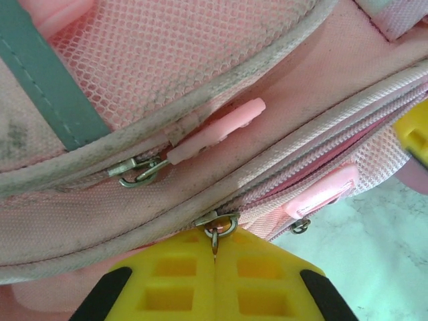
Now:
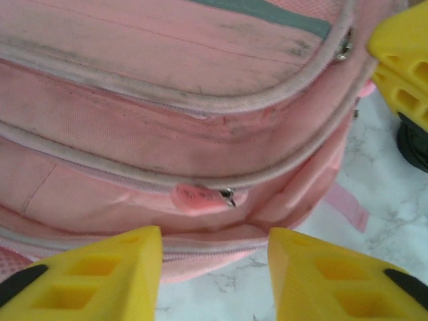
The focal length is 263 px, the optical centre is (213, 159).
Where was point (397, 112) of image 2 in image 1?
moved
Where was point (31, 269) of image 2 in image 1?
on the gripper
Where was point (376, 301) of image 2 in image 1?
on the gripper
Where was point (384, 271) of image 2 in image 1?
on the gripper
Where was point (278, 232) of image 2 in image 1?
on the gripper
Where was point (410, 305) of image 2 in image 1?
on the gripper
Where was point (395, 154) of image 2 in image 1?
out of view
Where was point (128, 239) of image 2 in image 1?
on the gripper
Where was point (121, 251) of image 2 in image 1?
on the gripper
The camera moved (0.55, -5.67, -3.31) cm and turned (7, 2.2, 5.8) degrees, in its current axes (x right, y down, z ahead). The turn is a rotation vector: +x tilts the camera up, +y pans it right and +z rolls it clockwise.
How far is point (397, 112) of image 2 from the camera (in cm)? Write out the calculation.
Match in image 1: it moved, so can't triangulate
Depth by eye ≈ 12.9 cm
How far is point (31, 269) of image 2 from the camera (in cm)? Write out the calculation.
Match in image 1: it moves with the camera, so can't triangulate
Depth by eye ≈ 6.3 cm
